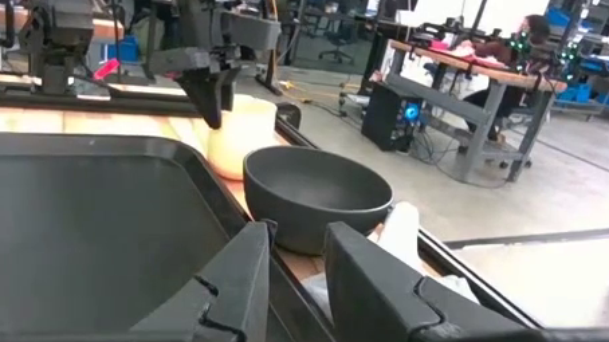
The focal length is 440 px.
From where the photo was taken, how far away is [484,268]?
2338 millimetres

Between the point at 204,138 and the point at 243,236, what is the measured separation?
60.7 centimetres

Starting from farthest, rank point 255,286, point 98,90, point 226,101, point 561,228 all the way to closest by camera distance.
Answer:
1. point 561,228
2. point 98,90
3. point 226,101
4. point 255,286

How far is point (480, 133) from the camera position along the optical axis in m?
3.400

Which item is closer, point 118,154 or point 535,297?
point 118,154

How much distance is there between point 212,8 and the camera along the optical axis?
0.469 m

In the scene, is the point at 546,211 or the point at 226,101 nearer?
the point at 226,101

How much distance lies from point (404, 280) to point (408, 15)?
159.12 inches

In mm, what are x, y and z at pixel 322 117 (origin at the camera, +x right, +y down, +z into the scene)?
(164, -527, 4323)

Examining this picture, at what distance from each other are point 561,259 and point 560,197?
3.759 feet

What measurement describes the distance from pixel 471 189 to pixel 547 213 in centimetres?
51.7

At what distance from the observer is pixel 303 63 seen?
17.471ft

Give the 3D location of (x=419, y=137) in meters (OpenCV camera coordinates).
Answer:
(0.970, -0.289, 3.859)

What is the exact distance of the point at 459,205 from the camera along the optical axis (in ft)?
9.925

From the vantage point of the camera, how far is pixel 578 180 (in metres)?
4.121

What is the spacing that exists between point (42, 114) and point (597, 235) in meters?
3.405

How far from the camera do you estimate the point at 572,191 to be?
3805 mm

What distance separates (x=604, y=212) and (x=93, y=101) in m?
3.840

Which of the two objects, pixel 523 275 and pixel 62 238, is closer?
pixel 62 238

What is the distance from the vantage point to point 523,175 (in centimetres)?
395.8

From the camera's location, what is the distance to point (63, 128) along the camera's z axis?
59.0cm

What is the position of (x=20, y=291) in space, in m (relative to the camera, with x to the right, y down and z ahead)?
(-0.209, 0.089, 0.301)

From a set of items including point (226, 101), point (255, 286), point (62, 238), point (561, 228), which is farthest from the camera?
point (561, 228)
